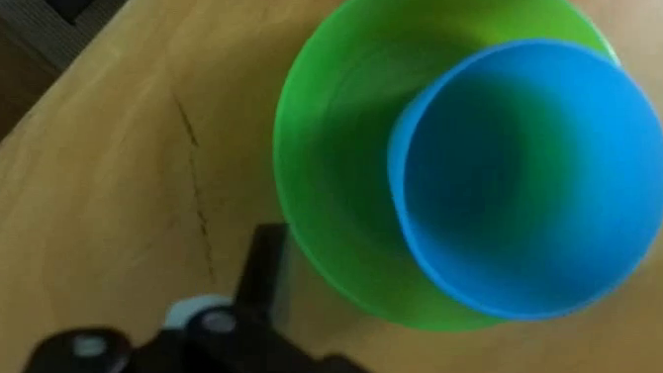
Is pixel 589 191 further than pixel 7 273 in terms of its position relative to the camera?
No

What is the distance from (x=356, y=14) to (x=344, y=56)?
0.03 metres

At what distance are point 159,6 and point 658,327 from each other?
0.23 metres

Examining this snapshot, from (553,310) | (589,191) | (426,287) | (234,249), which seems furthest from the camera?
(234,249)

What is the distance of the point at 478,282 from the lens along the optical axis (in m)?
0.22

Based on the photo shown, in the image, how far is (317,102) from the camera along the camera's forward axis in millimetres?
262

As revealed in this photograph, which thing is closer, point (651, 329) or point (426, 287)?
point (426, 287)

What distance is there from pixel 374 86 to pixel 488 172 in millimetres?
55

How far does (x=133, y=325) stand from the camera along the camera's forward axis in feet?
0.93

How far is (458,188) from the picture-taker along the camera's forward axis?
0.28 m

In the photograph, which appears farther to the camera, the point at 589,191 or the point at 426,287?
the point at 426,287

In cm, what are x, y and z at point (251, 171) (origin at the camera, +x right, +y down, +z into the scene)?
(-3.0, -0.6, 27.7)

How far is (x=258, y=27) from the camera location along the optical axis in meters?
0.27

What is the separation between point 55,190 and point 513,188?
0.563 feet

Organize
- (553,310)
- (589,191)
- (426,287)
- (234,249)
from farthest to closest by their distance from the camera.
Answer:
(234,249) > (426,287) > (589,191) > (553,310)

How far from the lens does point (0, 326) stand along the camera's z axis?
0.28 metres

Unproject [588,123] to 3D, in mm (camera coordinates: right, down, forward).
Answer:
(81, -20, 228)

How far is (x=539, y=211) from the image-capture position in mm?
257

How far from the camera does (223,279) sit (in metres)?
0.28

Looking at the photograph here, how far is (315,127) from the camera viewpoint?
10.64 inches

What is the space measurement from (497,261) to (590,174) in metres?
0.04

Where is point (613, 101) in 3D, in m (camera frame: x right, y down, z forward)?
(0.082, -0.025, 0.209)

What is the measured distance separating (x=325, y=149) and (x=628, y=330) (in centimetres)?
14.4
